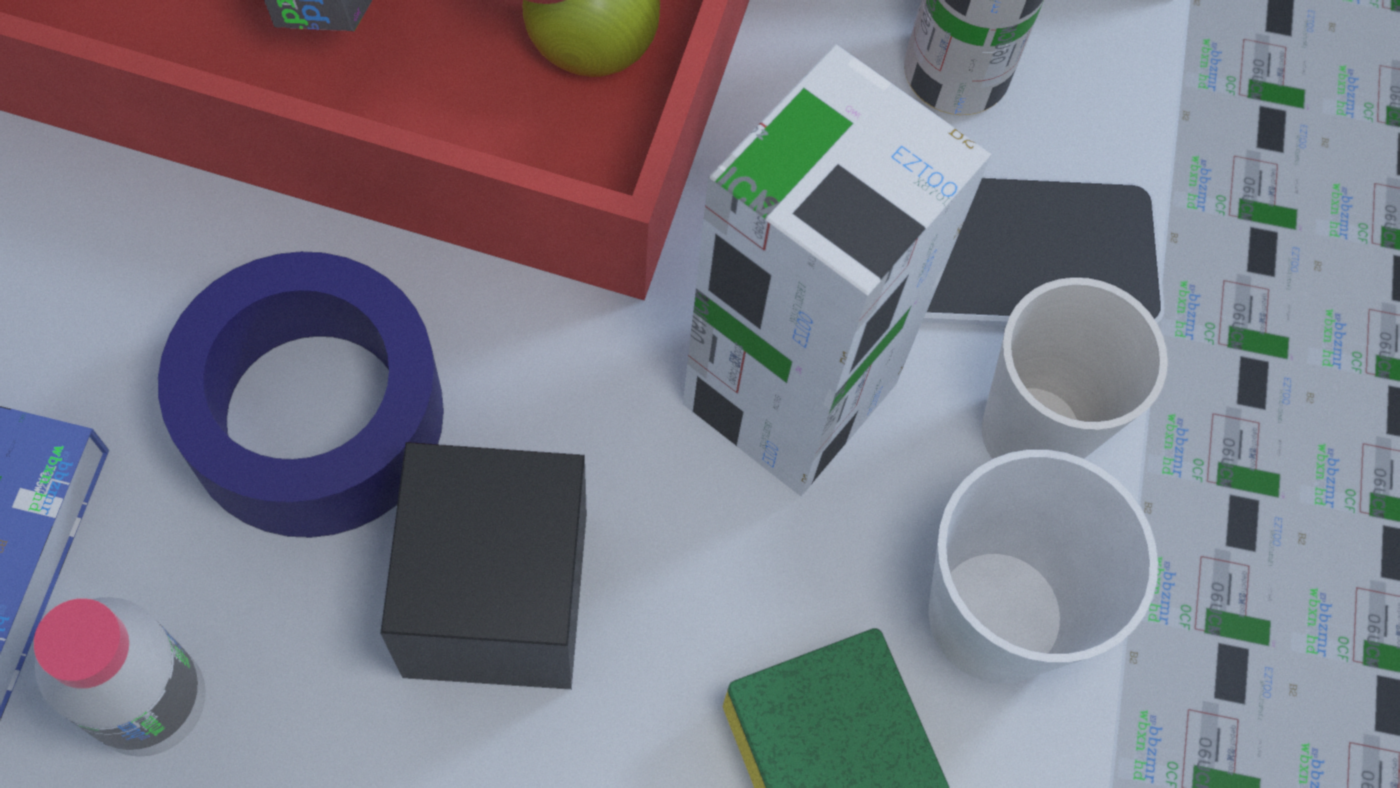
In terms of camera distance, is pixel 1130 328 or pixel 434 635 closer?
pixel 434 635

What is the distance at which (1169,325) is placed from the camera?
1.808 m

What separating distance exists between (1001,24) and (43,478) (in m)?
0.454

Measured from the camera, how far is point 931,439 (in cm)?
75.5

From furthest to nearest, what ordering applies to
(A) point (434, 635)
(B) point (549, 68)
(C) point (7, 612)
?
(B) point (549, 68) → (C) point (7, 612) → (A) point (434, 635)

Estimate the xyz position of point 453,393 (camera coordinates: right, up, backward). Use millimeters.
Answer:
(-110, 0, -751)

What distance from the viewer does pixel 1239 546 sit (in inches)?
67.59

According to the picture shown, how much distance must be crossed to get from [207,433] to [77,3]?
0.856ft

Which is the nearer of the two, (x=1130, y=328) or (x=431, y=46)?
(x=1130, y=328)

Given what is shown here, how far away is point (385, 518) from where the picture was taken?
728 millimetres

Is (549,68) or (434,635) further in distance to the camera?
(549,68)

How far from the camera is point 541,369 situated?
758 millimetres

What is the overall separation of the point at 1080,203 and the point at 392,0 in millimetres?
347

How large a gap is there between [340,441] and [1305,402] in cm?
131.2

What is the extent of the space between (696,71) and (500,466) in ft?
0.655

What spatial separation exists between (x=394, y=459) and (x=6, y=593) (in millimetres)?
164

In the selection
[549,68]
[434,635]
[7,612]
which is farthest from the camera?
[549,68]

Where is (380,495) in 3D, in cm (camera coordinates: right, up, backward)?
(-13.4, -4.3, -70.8)

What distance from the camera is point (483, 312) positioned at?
767 mm

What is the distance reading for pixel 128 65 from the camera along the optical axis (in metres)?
0.720

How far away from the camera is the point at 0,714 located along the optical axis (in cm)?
68.7

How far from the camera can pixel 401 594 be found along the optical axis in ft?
2.090

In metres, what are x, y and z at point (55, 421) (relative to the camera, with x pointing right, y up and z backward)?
(-0.271, -0.012, -0.708)
